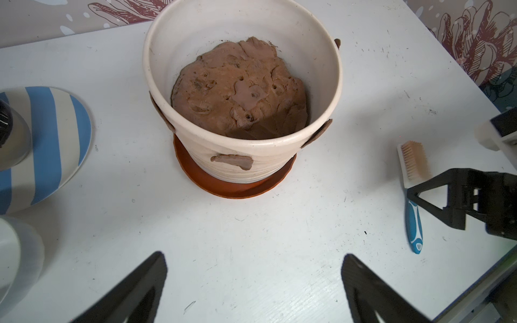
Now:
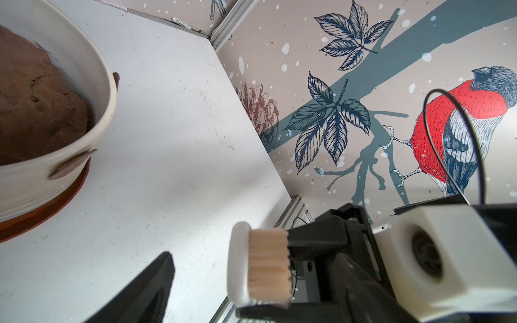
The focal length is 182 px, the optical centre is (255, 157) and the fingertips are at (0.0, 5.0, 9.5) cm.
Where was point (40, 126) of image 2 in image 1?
[281, 107]
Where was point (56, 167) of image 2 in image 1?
[310, 136]
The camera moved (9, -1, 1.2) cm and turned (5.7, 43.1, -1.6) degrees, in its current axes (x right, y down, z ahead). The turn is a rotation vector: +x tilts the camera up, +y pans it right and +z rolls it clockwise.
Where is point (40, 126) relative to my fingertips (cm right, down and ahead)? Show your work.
Match in image 1: (281, 107)
Lens distortion: small
Corrected for the turn = (281, 107) rotated by (-5.7, -43.1, 1.6) degrees = (130, 118)
Shift in x = 130 − 40 = 90 px
Pixels from centre = 130 − 255 = -125 px
Depth = (focal length × move right − pixels from centre × move ahead) / shift = (182 × 9 − (-125) × 1.2) / 90 = (1638 − (-150)) / 90 = 1788 / 90 = 19.9 cm
Right of the camera ≈ -23.6 cm
Down from the camera ≈ -3.2 cm
From the fingertips = (right, down, depth) − fingertips = (-23.6, -3.2, 19.9) − (0.0, 5.0, 9.5) = (-23.6, -8.2, 10.4) cm
If I closed now, would that point be between the fingertips? no
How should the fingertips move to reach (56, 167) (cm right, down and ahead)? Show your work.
Match in image 1: (310, 136)
Lens distortion: small
Corrected for the turn = (310, 136) rotated by (-5.7, -43.1, 1.6) degrees = (165, 154)
Shift in x = 165 − 56 = 109 px
Pixels from centre = 165 − 255 = -90 px
Depth = (focal length × move right − pixels from centre × move ahead) / shift = (182 × 9 − (-90) × 1.2) / 109 = (1638 − (-108)) / 109 = 1746 / 109 = 16.0 cm
Right of the camera = (x − centre x) × depth / focal length = (56 − 255) × 16.0 / 182 = -17.5 cm
Down from the camera = (y − centre y) × depth / focal length = (167 − 157) × 16.0 / 182 = 0.9 cm
From the fingertips = (right, down, depth) − fingertips = (-17.5, 0.9, 16.0) − (0.0, 5.0, 9.5) = (-17.5, -4.1, 6.5) cm
If I closed now, would that point be between the fingertips? no
